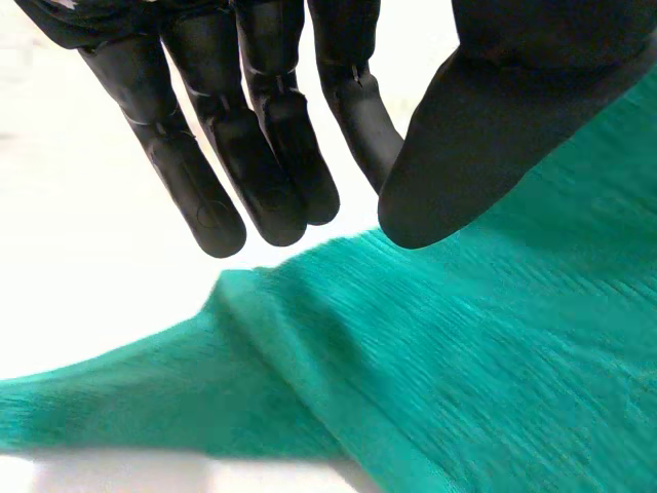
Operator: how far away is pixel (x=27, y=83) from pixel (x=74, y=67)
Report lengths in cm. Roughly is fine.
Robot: About 6 centimeters.
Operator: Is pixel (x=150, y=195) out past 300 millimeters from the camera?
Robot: Yes
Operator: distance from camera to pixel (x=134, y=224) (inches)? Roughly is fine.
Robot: Close to 23 inches.
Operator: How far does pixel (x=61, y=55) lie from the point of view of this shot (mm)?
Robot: Around 501 millimeters.
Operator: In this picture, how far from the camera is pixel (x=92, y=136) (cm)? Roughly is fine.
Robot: 54 centimeters.
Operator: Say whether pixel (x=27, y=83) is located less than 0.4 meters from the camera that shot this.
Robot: No
